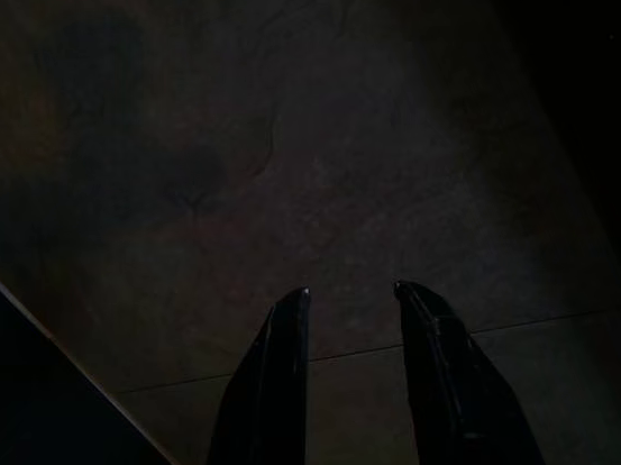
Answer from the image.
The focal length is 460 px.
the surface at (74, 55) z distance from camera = 0.310 meters
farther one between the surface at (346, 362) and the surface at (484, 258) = The surface at (346, 362)
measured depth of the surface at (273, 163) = 0.281 meters
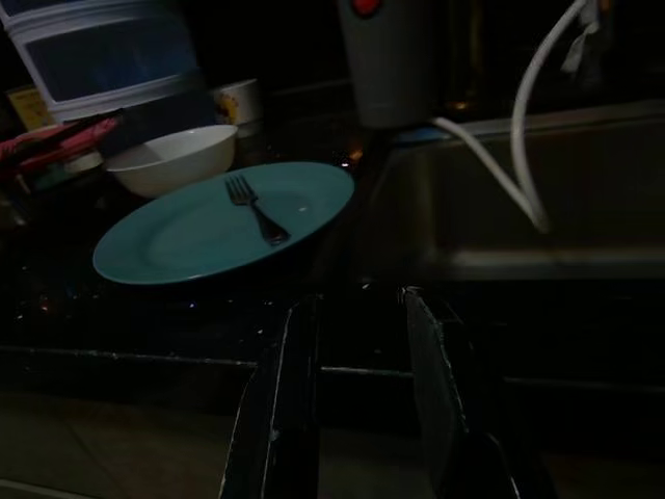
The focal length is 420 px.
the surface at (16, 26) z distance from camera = 0.545 meters
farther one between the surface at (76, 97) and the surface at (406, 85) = The surface at (76, 97)
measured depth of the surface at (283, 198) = 0.353 meters
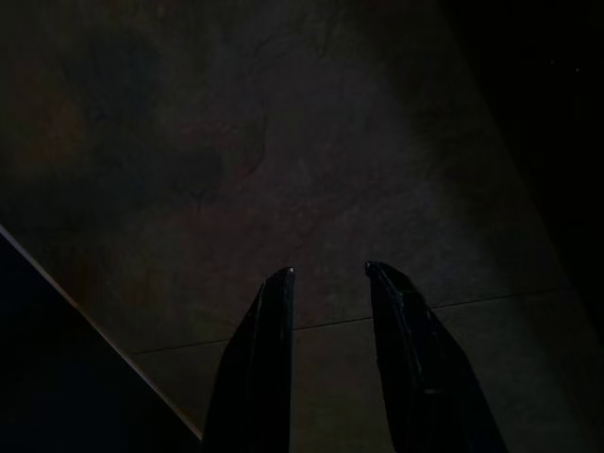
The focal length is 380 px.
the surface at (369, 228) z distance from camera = 0.263 meters
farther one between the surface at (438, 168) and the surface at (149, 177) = The surface at (149, 177)
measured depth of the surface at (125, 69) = 0.305 meters
